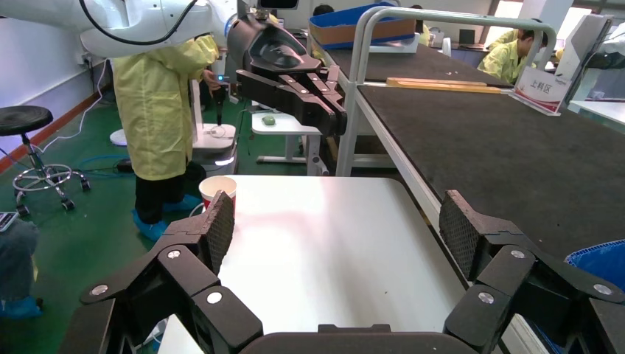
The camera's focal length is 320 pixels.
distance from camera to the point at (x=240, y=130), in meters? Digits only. 3.170
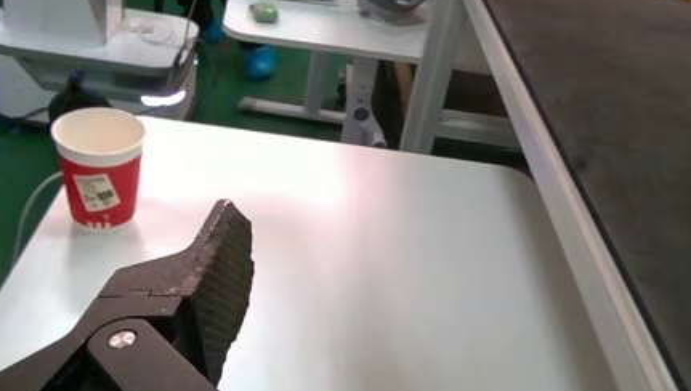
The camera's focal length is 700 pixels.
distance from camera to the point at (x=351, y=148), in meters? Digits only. 0.930
